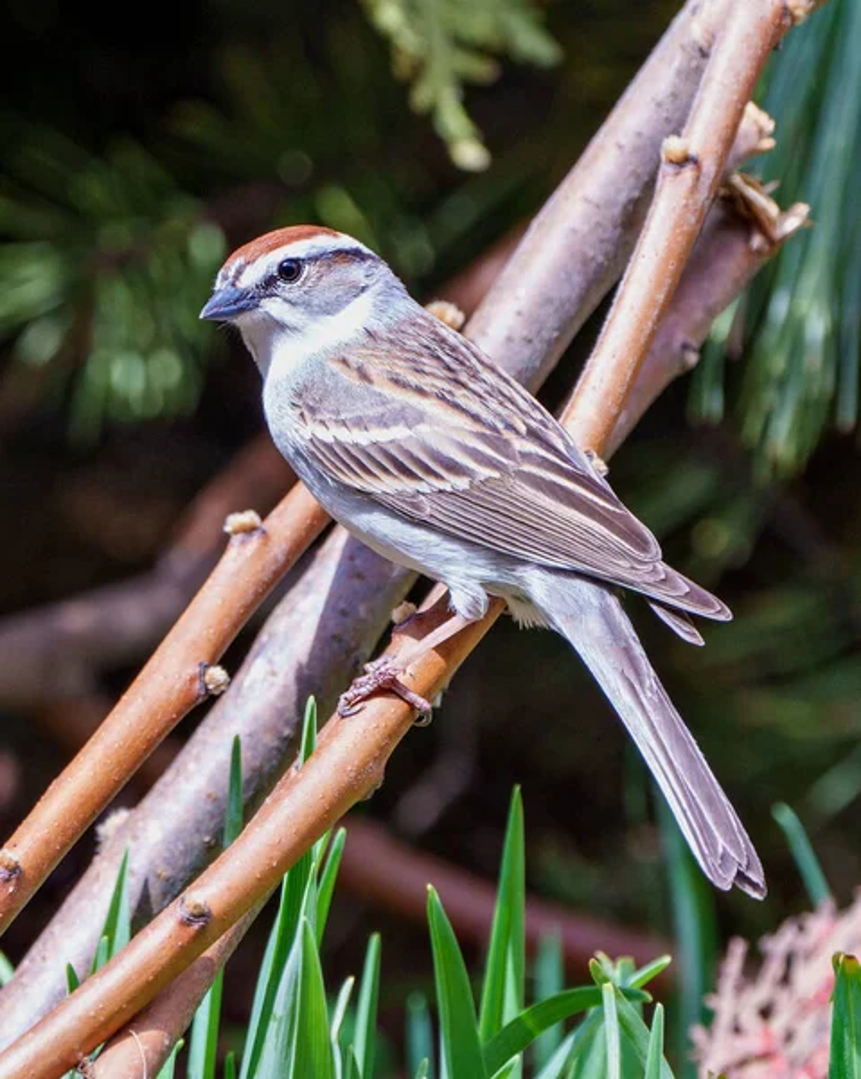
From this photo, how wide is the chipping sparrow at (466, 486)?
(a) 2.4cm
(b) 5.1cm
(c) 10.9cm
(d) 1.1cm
b
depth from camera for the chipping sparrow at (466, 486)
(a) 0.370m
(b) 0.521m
a
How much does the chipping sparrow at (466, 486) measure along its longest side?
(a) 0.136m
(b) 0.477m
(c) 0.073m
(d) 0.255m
a
